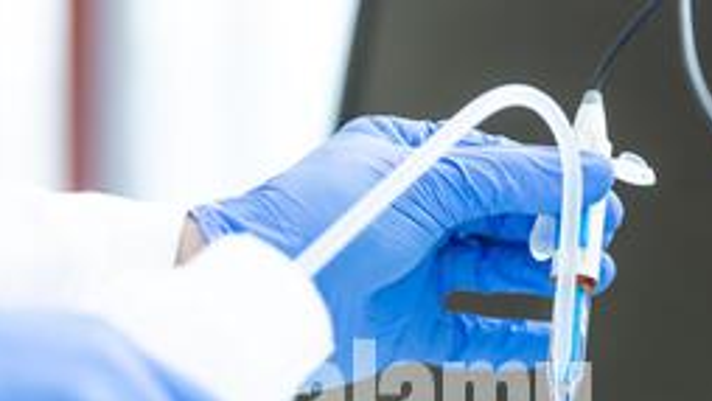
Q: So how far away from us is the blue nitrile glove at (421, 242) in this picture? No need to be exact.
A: Estimated at 1.02 m.
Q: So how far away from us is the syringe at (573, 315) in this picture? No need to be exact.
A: Estimated at 0.91 m.
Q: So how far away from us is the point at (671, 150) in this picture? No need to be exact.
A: Estimated at 1.17 m.
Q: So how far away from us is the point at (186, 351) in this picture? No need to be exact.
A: Estimated at 0.76 m.
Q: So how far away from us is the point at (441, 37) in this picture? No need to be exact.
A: Estimated at 1.25 m.
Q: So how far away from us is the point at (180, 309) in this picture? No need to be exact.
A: Estimated at 0.76 m.
